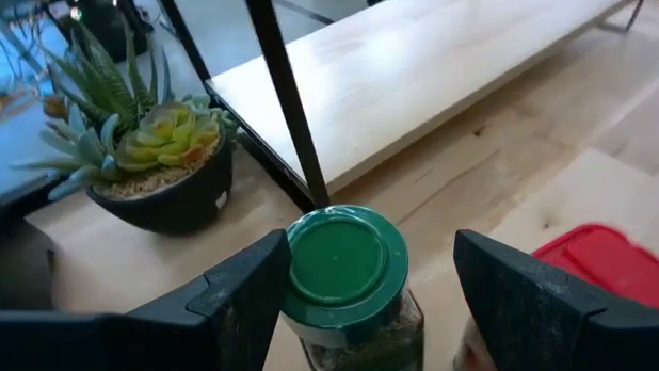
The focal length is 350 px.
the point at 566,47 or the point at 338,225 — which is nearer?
the point at 338,225

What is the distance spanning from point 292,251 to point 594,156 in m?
0.254

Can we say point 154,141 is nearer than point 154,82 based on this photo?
Yes

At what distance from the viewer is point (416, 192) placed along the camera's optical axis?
254mm

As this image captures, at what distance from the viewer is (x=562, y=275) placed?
7.1cm

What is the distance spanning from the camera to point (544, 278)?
2.74 inches

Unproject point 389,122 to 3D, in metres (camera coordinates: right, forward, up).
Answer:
(0.042, 0.242, 0.044)

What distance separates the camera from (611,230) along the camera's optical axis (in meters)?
0.126

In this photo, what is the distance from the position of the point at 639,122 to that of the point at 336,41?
0.264 m

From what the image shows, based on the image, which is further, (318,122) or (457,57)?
(457,57)

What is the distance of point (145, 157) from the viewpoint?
0.210 m

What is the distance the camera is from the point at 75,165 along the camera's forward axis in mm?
194

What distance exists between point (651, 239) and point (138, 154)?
0.312 meters

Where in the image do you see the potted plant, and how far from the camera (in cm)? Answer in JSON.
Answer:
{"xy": [151, 152], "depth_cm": 21.0}

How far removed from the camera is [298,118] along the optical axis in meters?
0.166

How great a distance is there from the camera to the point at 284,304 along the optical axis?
10.0 centimetres

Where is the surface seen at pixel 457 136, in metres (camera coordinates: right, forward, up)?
(0.107, 0.285, 0.040)

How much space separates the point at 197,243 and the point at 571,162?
0.922ft
